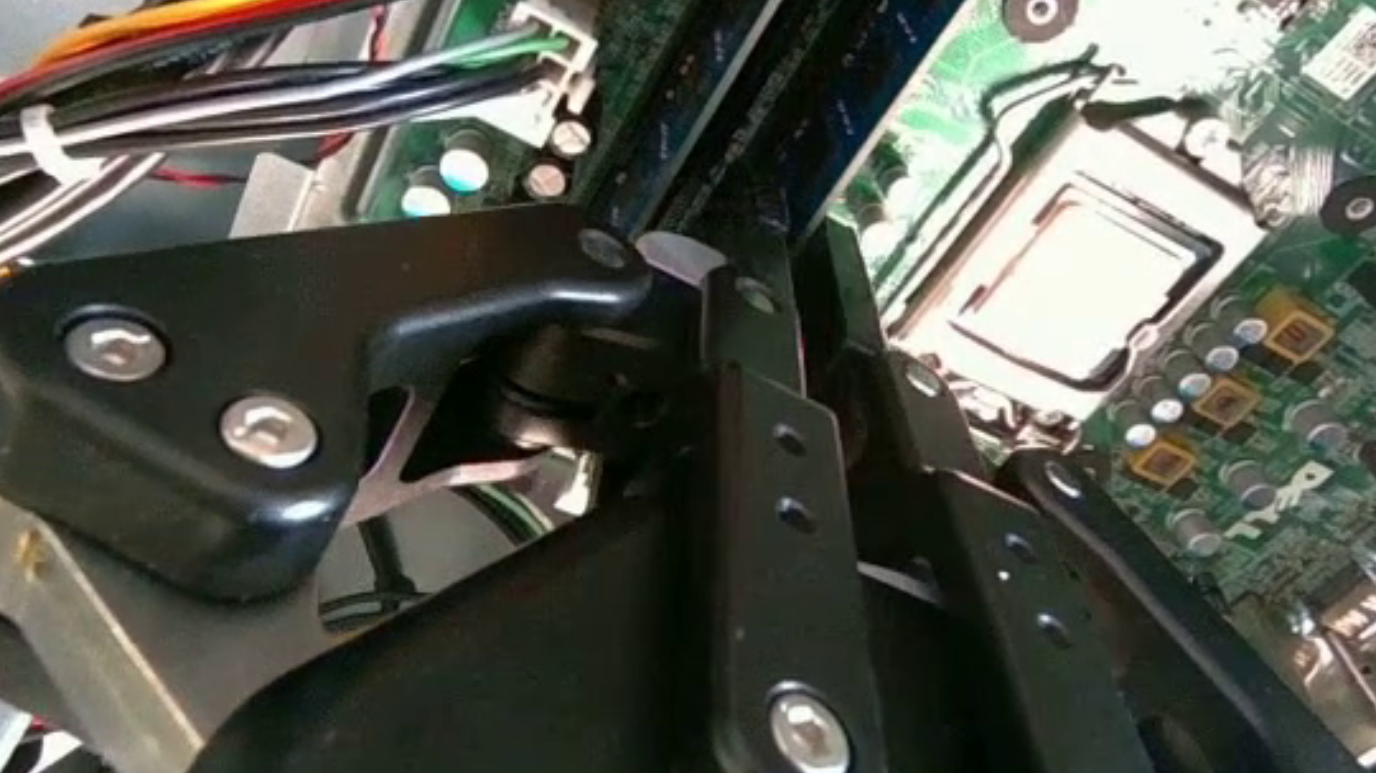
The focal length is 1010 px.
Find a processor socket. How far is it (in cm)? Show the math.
Position in the image: (1107, 235)
Opposite edges: (972, 383), (1184, 159)
Size in the image = √((1184 - 972)² + (383 - 159)²) = 308 px
Physical size ≈ 5.5 cm
Depth = focal length × physical size / size in the image = 1010 × 5.5 / 308 = 18.0 cm
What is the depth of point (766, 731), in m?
0.065
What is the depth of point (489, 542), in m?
0.229
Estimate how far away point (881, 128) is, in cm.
14.1
